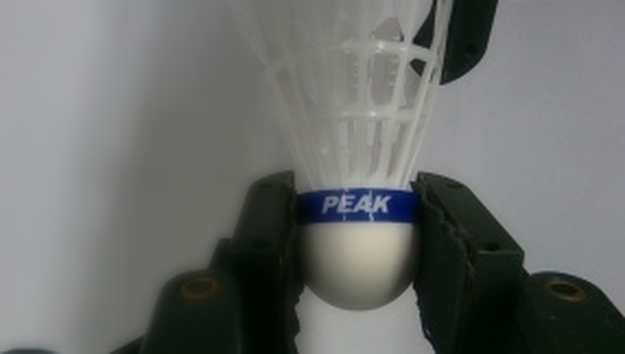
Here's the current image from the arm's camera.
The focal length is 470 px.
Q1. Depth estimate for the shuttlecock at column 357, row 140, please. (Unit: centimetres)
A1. Roughly 7.7 cm

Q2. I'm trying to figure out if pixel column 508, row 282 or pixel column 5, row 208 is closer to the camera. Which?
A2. Pixel column 508, row 282

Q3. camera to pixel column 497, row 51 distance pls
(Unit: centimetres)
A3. Roughly 21.4 cm

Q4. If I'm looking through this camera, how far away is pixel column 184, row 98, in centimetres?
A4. Roughly 20.9 cm

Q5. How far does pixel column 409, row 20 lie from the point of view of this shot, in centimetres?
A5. Roughly 7.8 cm

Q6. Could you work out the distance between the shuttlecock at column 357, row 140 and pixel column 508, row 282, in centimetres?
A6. Roughly 3.2 cm

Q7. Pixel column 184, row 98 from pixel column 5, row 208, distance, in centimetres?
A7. Roughly 8.8 cm

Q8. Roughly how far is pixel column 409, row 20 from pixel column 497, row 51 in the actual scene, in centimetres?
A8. Roughly 15.5 cm

